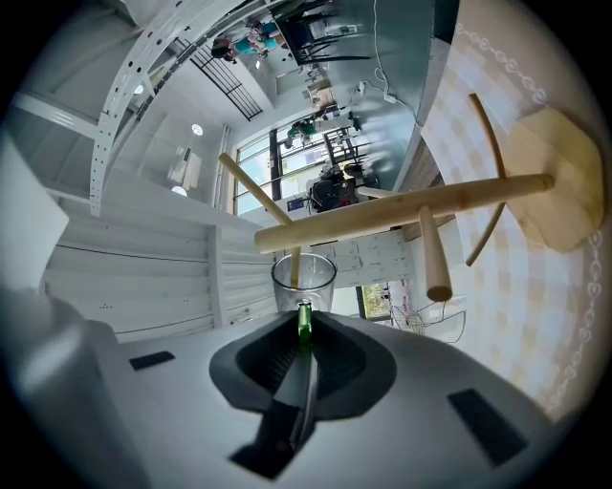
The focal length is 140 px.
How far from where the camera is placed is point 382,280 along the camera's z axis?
232.5 cm

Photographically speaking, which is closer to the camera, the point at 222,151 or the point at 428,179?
the point at 428,179

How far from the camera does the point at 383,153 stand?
1675 millimetres

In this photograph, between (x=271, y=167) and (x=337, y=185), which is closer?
(x=337, y=185)

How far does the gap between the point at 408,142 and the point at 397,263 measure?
194.0 centimetres

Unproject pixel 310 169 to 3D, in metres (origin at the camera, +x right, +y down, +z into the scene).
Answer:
(0.177, -2.146, 4.015)

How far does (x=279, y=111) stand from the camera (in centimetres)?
445.3

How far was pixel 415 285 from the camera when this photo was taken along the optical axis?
213.3 centimetres

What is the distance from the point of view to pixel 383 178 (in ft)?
6.625

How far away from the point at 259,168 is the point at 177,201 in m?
4.136

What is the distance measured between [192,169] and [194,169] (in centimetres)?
9.2

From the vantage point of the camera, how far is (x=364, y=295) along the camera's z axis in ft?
9.901

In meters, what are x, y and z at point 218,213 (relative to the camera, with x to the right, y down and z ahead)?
(-1.221, -0.404, 1.864)

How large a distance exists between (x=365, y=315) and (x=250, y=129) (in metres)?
7.581

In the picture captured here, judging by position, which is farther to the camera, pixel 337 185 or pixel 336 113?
pixel 336 113

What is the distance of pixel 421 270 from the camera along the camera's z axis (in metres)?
1.893

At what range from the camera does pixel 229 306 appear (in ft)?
6.366

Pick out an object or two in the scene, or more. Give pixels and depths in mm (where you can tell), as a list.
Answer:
- clear glass cup (303, 277)
- wooden mug tree (401, 216): 85 mm
- green handle (303, 319)
